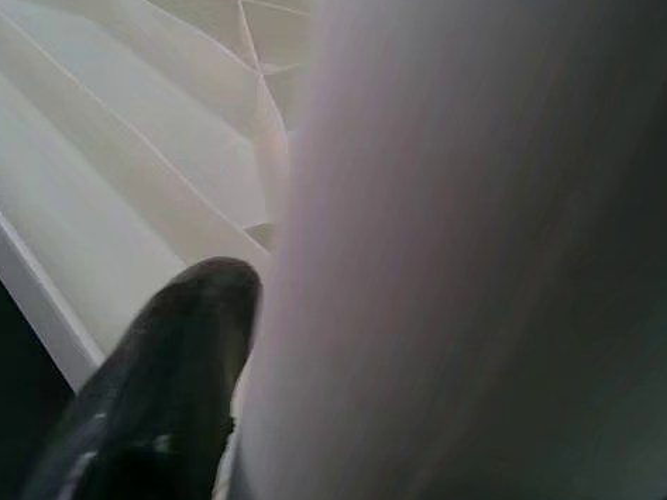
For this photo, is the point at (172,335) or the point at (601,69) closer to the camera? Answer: the point at (601,69)
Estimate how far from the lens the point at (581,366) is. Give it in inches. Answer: 2.5 inches
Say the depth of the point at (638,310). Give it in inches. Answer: 2.6 inches
